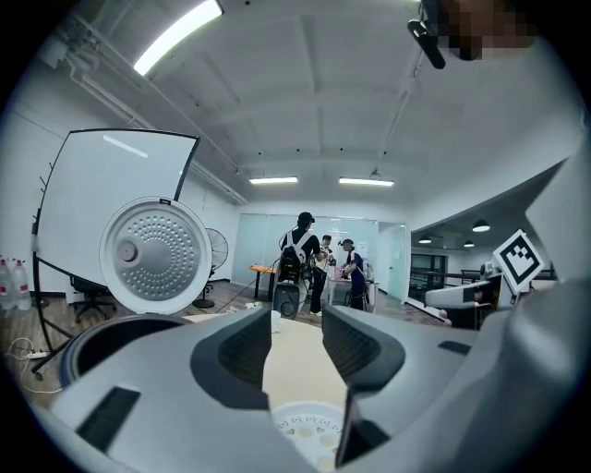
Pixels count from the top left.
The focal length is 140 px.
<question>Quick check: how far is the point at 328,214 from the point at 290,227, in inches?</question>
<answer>Approximately 45.5 in.</answer>
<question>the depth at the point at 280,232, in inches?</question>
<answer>Approximately 159.4 in.</answer>
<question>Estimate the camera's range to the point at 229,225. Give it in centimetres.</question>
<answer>Approximately 412.6 cm.</answer>
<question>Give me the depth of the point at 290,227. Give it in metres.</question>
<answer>Approximately 4.020 m.</answer>
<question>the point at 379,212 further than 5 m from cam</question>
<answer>Nope.</answer>
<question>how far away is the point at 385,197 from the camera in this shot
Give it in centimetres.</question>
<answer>Approximately 365.6 cm.</answer>
